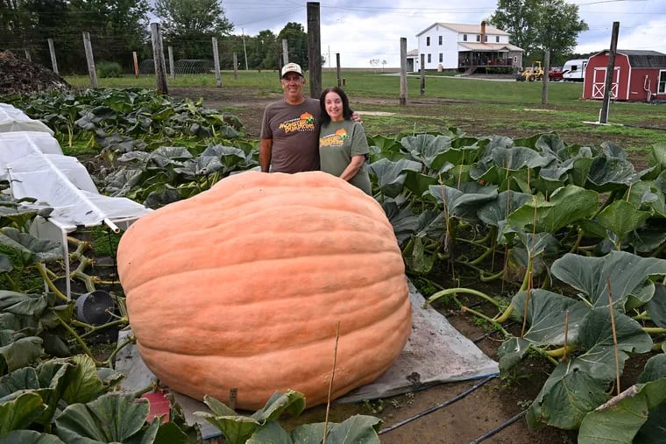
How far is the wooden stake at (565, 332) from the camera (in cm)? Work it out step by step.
Endpoints: (568, 310), (563, 361)
Actual size ≈ 18.4 cm
Apparent size = √((568 - 563)² + (361 - 310)²) = 51 px
Focal length ≈ 560 px
Depth = focal length × actual size / apparent size = 560 × 18.4 / 51 = 202.0 cm
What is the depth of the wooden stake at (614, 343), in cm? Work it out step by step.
Endpoints: (608, 277), (619, 394)
Actual size ≈ 37.2 cm
Apparent size = √((619 - 608)² + (394 - 277)²) = 118 px
Depth = focal length × actual size / apparent size = 560 × 37.2 / 118 = 176.5 cm
